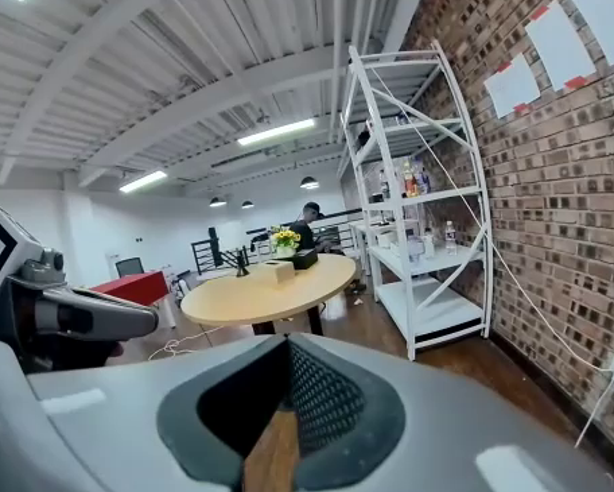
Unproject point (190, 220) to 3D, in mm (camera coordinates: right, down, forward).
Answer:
(-2986, -646, 4754)

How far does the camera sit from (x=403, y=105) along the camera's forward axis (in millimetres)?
890

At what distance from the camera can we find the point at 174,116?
6.398 ft

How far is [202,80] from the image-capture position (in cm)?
173.8

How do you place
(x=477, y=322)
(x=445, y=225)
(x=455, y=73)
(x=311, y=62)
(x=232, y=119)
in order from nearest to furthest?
(x=455, y=73) < (x=477, y=322) < (x=445, y=225) < (x=311, y=62) < (x=232, y=119)

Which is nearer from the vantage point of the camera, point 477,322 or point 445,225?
point 477,322

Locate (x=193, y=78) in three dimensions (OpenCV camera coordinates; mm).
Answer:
(-1236, -1846, 1662)

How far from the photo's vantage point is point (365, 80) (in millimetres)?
885

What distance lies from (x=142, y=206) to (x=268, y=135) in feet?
12.398

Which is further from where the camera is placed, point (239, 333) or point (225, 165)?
point (225, 165)

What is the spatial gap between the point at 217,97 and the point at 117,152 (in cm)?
180.7

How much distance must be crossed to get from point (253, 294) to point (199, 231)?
185.77 inches

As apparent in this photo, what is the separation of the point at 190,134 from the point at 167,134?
747mm

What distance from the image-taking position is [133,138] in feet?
6.734

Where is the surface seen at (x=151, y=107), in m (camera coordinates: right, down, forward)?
(-1.934, -1.740, 1.841)

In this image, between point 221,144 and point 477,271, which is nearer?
point 477,271

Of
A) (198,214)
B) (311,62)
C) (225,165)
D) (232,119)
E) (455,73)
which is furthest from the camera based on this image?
(198,214)

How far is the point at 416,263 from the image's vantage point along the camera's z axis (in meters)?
1.098

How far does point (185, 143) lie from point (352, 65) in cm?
328.4

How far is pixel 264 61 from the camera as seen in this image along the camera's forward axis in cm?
171.0

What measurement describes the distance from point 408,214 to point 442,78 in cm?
139.4

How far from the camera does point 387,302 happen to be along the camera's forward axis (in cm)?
155.9

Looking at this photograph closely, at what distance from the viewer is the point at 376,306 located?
186.1cm
